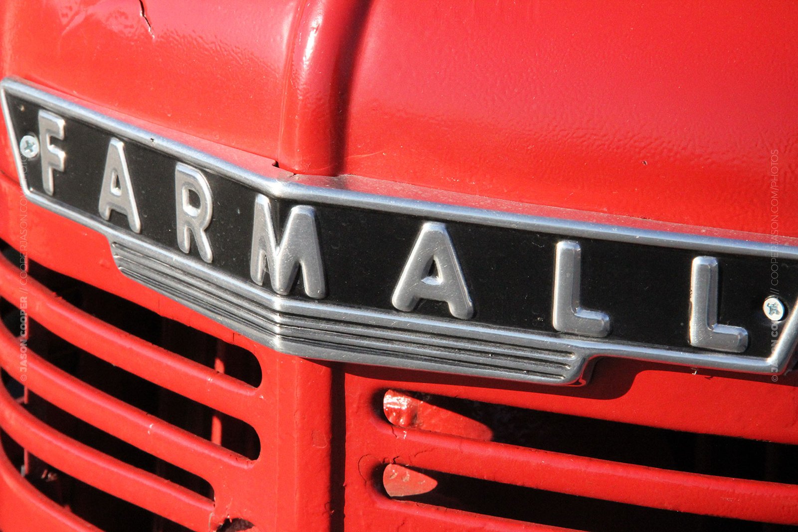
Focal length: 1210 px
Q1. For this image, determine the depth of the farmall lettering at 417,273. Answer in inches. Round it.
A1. roughly 14 in

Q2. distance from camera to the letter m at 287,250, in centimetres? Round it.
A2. roughly 37 cm

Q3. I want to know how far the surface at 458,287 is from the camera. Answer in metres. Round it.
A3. roughly 0.36 m

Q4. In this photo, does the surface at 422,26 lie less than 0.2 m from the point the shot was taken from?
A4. no

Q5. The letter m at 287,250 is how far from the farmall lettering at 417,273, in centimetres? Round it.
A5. roughly 4 cm

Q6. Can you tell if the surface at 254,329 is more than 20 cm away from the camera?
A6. yes

